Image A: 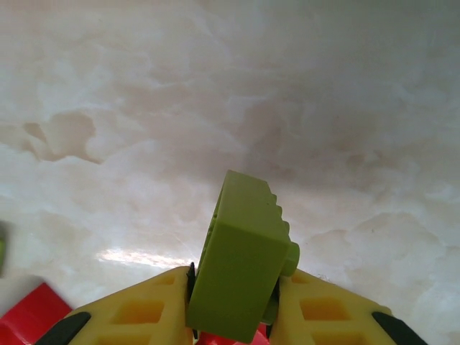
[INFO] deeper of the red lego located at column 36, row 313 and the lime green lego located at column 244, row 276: the red lego
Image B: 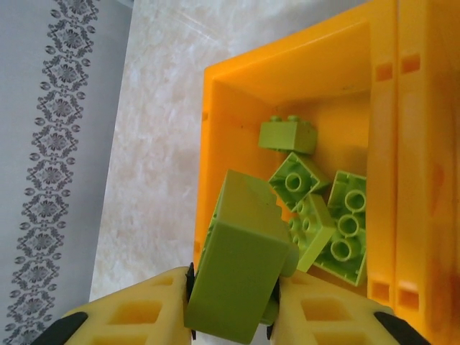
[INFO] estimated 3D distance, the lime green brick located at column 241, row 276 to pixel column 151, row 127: 14.2 inches
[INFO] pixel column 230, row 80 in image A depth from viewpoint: 5.5 inches
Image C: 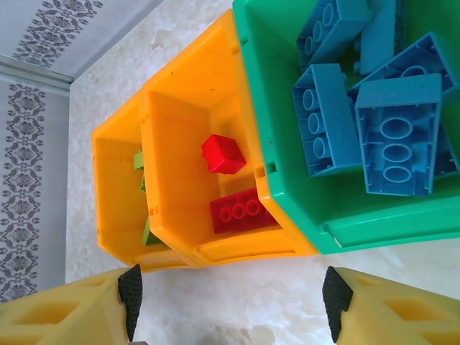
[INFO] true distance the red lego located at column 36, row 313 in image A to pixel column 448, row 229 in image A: 8.9 inches
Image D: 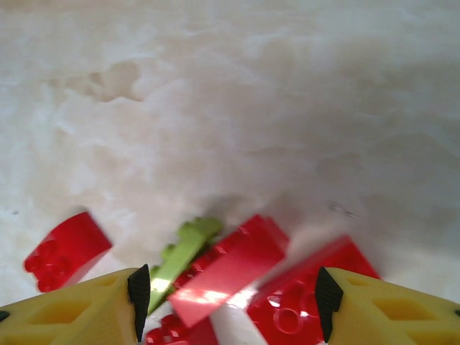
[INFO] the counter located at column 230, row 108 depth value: 6.6 inches
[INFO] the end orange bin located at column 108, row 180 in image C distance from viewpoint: 13.4 inches
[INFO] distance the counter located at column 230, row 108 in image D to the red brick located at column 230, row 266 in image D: 3.5 inches
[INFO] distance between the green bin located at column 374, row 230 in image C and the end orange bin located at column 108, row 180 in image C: 11.5 inches
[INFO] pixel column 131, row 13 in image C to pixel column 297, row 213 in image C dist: 18.5 inches
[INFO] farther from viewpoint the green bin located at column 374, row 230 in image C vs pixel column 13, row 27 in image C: pixel column 13, row 27 in image C
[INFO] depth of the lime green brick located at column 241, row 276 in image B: 2.9 inches
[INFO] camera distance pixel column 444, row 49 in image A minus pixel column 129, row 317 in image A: 2.3 inches
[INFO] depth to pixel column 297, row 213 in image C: 6.6 inches
